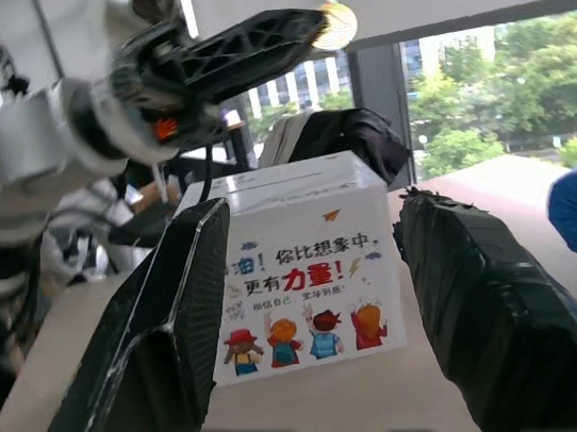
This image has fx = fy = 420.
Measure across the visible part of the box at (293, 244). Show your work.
Real size ≈ 17.4 cm
Edges: (281, 166), (313, 365)
Size in the image = √((313 - 281)² + (365 - 166)²) = 202 px
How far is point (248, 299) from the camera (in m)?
0.32
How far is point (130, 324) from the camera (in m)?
0.06
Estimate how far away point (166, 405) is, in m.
0.06
